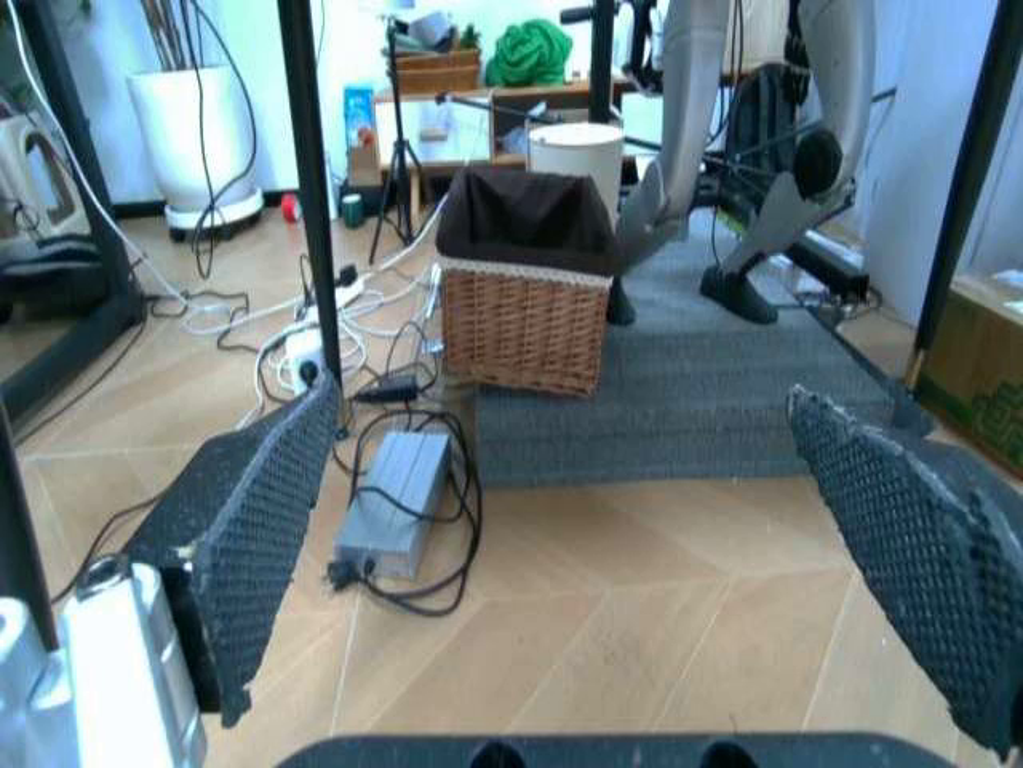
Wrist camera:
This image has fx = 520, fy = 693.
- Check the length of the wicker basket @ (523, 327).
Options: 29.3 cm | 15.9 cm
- 29.3 cm
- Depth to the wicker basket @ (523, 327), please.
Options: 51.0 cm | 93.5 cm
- 93.5 cm
